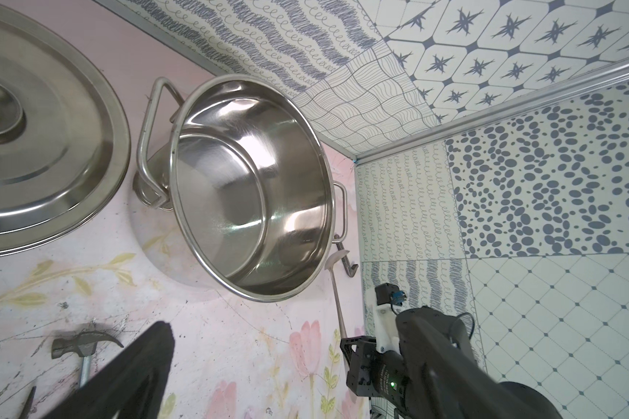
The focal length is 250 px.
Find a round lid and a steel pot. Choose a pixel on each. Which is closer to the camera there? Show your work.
Round lid: at (37, 142), depth ~ 27.2 cm
Steel pot: at (239, 174), depth ~ 47.6 cm
Compare the depths: 27.2 < 47.6
Closer to the camera: round lid
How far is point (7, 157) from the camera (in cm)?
25.4
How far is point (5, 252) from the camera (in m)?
0.25
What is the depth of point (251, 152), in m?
0.47
